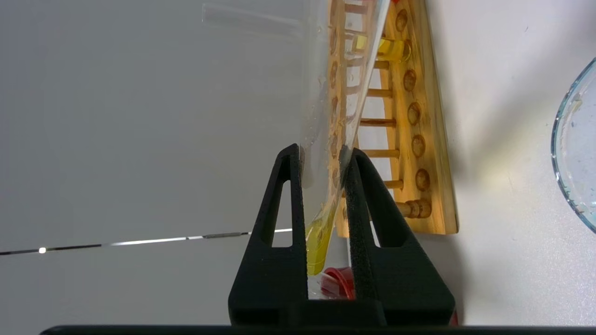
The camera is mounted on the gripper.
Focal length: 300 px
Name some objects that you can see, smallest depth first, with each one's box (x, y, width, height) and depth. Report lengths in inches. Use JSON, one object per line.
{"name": "clear glass dish", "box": [551, 59, 45, 174], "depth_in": 5.0}
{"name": "wooden test tube rack", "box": [330, 0, 129, 237], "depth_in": 10.1}

